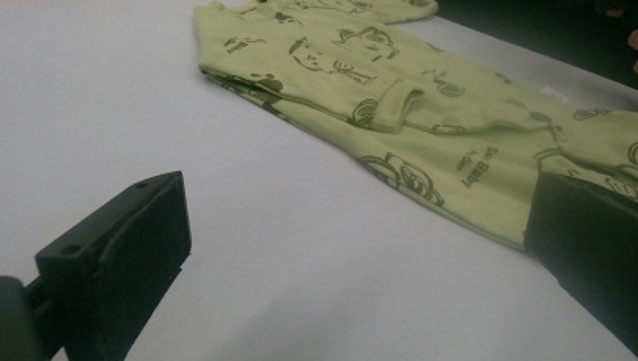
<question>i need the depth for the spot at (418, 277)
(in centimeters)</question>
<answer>16.0</answer>
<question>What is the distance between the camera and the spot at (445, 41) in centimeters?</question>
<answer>41.9</answer>
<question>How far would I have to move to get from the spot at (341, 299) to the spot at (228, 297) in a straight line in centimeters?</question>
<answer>4.7</answer>
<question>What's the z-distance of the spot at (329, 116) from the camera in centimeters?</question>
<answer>22.8</answer>
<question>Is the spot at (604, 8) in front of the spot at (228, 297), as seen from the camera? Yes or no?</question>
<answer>No.</answer>
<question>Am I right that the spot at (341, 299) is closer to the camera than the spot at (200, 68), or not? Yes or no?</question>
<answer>Yes.</answer>
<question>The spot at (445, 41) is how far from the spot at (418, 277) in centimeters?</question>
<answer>35.6</answer>
